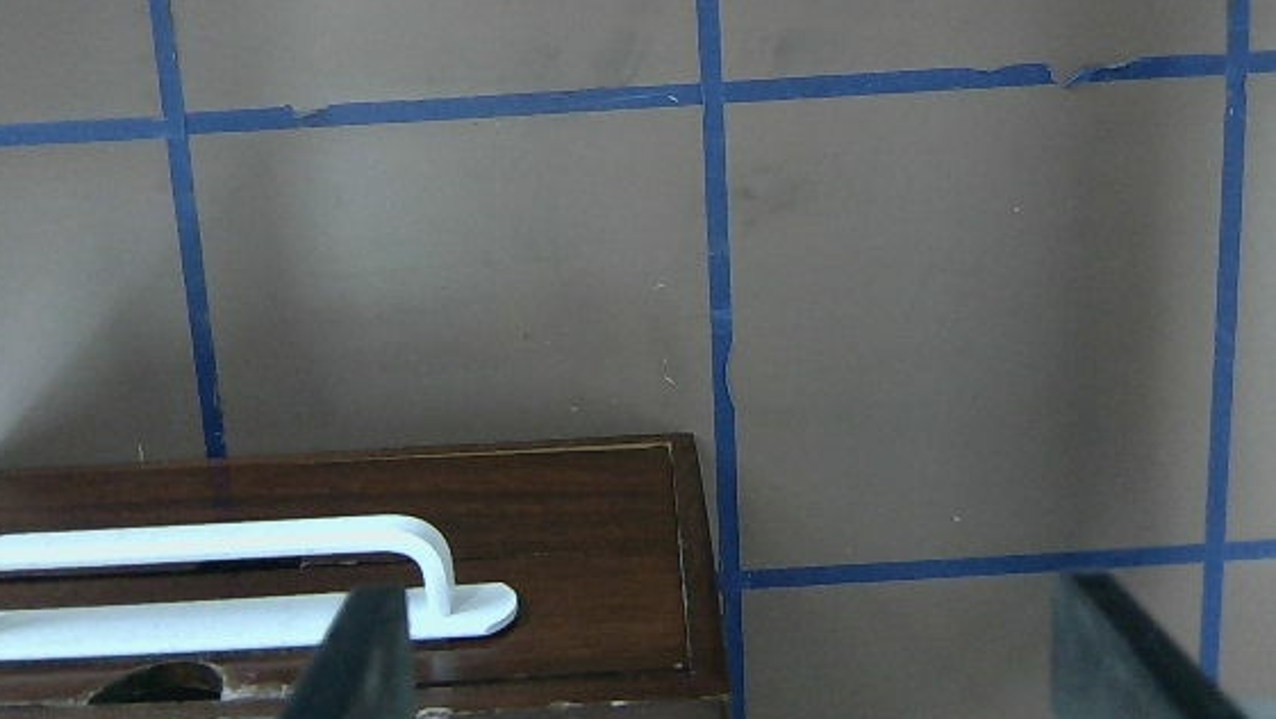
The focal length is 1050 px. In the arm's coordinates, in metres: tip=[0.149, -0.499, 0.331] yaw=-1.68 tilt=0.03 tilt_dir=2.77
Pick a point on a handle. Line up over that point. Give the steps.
Handle: at (376, 533)
Going straight down, the gripper lands at: (678, 254)
Offset right in the image ≈ -0.102 m
Offset up in the image ≈ -0.066 m
Image right, in the arm's axes = (cos(yaw), sin(yaw)) = (cos(-1.68), sin(-1.68)) = (-0.109, -0.994)
Image up, in the arm's axes = (-sin(yaw), cos(yaw)) = (0.994, -0.109)
Move = offset right × image right + offset up × image up = -0.102 × (-0.109, -0.994) + (-0.066) × (0.994, -0.109) = (-0.054, 0.109) m
Target = tip + move = (0.149, -0.499) + (-0.054, 0.109) = (0.095, -0.390) m
Length of the move = √((-0.054)² + 0.109²) = 0.122 m
Lined up before the move (within 0.02 m)? 0.122 ≥ 0.02, so no
